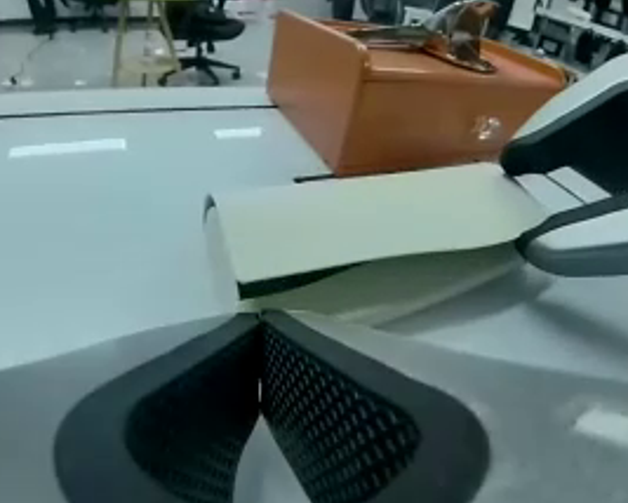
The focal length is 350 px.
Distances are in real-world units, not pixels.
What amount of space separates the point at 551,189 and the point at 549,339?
167 mm

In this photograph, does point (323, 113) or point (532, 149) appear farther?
point (323, 113)

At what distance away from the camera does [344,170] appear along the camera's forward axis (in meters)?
0.218

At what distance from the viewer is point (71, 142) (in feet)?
0.613

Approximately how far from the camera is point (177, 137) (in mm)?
219

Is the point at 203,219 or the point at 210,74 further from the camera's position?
the point at 210,74

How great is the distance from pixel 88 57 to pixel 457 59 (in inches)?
126.52

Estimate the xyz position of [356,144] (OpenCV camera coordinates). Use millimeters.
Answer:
(26, -62, 206)

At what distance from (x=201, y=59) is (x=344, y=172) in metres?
2.511

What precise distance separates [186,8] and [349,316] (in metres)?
2.380

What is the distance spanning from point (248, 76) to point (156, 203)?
2723 millimetres

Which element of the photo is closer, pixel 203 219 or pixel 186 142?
pixel 203 219

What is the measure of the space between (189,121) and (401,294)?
0.191m

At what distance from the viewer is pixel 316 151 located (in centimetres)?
23.4

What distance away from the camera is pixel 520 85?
0.245 metres

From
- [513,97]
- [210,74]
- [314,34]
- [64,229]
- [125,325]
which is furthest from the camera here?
[210,74]

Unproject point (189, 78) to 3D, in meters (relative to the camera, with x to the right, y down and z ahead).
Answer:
(-0.898, -1.218, 2.227)

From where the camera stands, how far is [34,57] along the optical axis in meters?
2.075

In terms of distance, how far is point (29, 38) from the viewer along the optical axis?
2.400m

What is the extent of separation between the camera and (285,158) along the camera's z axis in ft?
0.744

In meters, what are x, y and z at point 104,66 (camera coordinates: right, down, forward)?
(-1.638, -1.362, 2.185)

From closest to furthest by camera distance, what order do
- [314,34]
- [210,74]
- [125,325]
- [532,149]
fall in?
[125,325] < [532,149] < [314,34] < [210,74]

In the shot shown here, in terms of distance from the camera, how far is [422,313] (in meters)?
0.159
